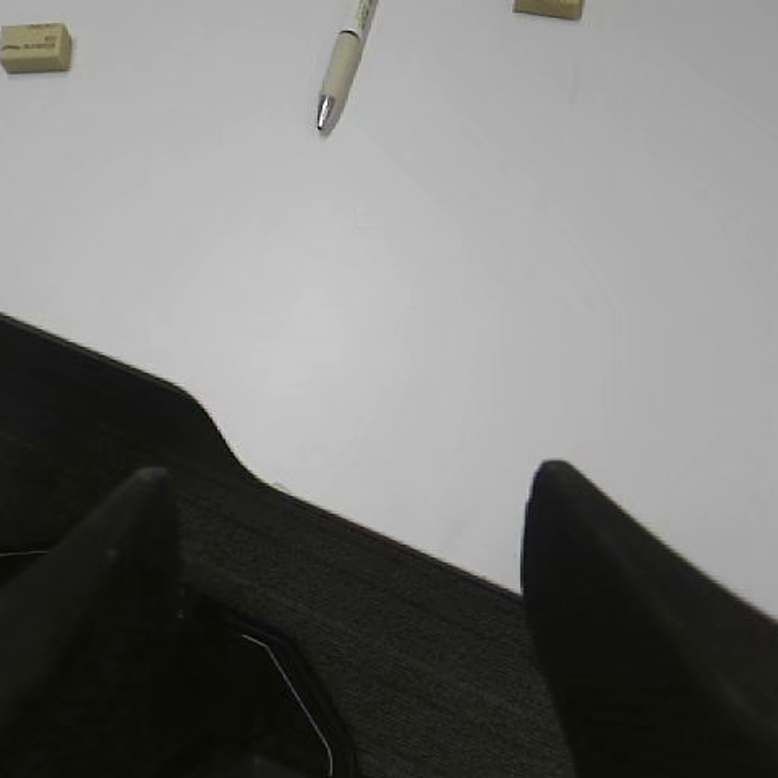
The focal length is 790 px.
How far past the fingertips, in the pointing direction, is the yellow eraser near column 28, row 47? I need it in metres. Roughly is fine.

Approximately 0.33 metres.

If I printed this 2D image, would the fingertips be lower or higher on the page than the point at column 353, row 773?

In the 2D image, the fingertips appear higher than the point at column 353, row 773.

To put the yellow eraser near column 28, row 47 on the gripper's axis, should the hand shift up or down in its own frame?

Move the gripper up.

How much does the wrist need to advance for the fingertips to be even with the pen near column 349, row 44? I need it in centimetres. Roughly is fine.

Around 32 centimetres to go.

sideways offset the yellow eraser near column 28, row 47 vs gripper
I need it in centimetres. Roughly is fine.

Probably 15 centimetres left.

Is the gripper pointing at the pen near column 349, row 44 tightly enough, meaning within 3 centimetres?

No

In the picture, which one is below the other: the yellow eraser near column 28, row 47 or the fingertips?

In the picture, the fingertips are below the yellow eraser near column 28, row 47.

